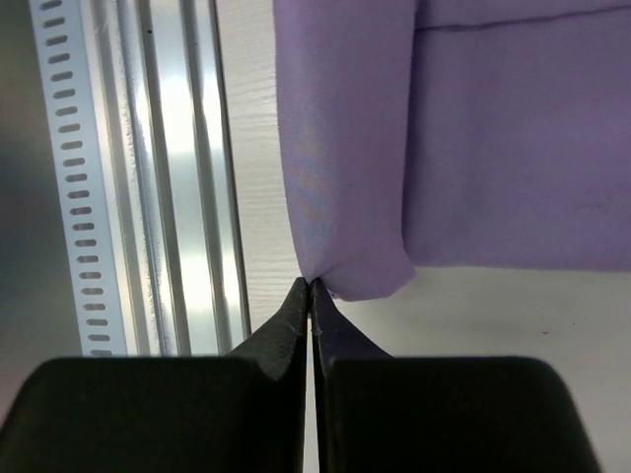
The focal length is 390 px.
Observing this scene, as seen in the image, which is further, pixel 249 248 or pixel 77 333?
pixel 77 333

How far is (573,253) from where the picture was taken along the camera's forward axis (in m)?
0.18

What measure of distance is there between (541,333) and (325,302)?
13.3 centimetres

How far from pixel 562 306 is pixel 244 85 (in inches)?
8.07

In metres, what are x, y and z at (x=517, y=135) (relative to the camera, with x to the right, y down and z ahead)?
(0.097, -0.049, 0.183)

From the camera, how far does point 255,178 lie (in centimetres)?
22.4

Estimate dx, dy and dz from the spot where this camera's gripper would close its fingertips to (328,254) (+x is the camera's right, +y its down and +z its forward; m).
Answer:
(0.008, -0.014, 0.001)

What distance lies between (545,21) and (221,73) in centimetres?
16.7

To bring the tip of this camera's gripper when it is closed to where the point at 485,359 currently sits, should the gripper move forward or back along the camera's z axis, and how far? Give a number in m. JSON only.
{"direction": "back", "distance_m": 0.113}

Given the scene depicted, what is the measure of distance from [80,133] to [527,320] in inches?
11.30

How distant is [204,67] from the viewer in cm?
22.4

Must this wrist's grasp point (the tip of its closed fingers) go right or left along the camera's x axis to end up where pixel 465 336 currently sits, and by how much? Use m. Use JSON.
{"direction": "right", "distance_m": 0.082}

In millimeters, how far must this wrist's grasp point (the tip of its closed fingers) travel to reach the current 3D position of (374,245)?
38

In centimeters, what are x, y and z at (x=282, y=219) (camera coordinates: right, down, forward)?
(-1.8, -1.0, 22.2)

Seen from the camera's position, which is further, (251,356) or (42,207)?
(42,207)

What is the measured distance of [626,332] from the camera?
0.597 feet

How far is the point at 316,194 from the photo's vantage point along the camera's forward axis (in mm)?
148

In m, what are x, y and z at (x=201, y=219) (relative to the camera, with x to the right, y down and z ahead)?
(-0.068, -0.011, 0.234)

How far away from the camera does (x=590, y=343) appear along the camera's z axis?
187mm

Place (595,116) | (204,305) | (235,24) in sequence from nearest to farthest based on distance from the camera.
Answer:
(595,116), (235,24), (204,305)

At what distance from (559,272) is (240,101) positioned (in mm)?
191

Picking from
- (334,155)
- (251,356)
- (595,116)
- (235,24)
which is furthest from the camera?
(235,24)

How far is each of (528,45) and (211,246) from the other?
197mm

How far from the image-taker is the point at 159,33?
8.98 inches

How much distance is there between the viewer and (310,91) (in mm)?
144

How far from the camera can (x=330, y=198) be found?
0.491 ft
